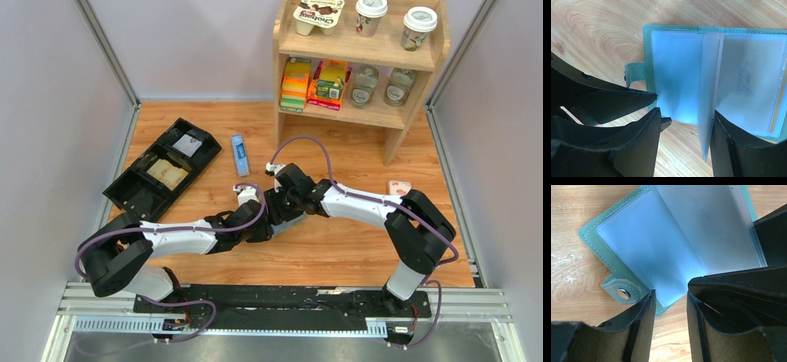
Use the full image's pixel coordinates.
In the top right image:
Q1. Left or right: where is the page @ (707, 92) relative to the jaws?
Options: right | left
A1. right

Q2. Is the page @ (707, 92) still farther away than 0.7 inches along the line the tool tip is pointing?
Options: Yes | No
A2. No

